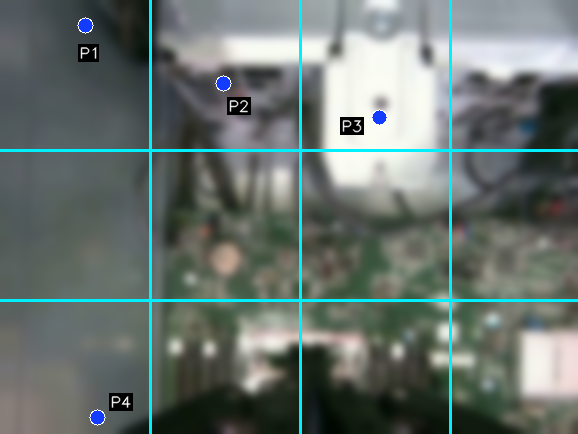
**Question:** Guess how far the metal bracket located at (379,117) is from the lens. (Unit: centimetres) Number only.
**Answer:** 15.2

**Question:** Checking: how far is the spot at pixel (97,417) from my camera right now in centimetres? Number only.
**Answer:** 15.7

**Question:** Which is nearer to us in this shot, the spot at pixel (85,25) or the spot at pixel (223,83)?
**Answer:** spot at pixel (85,25)

